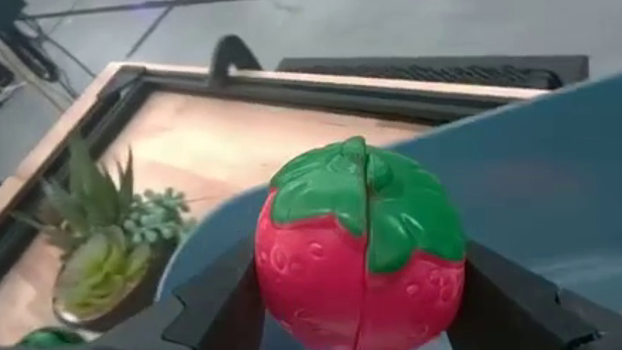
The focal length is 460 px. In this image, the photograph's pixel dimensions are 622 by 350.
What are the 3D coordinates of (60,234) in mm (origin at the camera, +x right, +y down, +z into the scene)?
(-187, 44, 340)

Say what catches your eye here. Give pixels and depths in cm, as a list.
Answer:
- red toy strawberry (357, 250): 7.8 cm

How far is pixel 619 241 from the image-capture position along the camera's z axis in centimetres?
24.2

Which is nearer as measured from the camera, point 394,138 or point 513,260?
point 513,260

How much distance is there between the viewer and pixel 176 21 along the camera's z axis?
2.954m

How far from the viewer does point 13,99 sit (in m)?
3.308

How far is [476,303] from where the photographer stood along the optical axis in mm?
82

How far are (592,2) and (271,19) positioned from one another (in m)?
1.483

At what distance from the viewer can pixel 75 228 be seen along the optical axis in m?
0.337

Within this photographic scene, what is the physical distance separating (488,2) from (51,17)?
162.35 inches

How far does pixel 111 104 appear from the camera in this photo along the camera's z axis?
60.0 centimetres

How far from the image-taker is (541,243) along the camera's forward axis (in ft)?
0.817

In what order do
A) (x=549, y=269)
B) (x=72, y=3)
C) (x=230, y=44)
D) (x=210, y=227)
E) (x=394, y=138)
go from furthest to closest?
(x=72, y=3)
(x=230, y=44)
(x=394, y=138)
(x=549, y=269)
(x=210, y=227)

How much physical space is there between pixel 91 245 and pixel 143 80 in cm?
32.6

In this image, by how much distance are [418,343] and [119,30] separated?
143.99 inches

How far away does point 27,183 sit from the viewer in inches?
22.22

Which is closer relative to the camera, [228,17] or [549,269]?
[549,269]

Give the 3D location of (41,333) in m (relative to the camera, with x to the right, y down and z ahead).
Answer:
(-0.203, 0.120, 0.343)
